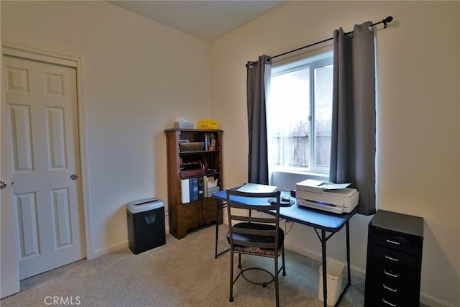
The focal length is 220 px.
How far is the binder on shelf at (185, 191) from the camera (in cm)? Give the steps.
Edges: (184, 179), (185, 203)
Physical size ≈ 32.7 cm
Apparent size = sqrt((185 - 184)^2 + (203 - 179)^2) = 24 px
Distance = focal length * physical size / apparent size = 220 * 32.7 / 24 = 299.8 cm
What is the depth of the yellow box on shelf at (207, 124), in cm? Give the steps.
Edges: (197, 123), (217, 124)
Physical size ≈ 30.0 cm
Apparent size = sqrt((217 - 197)^2 + (124 - 123)^2) = 20 px
Distance = focal length * physical size / apparent size = 220 * 30.0 / 20 = 330.0 cm
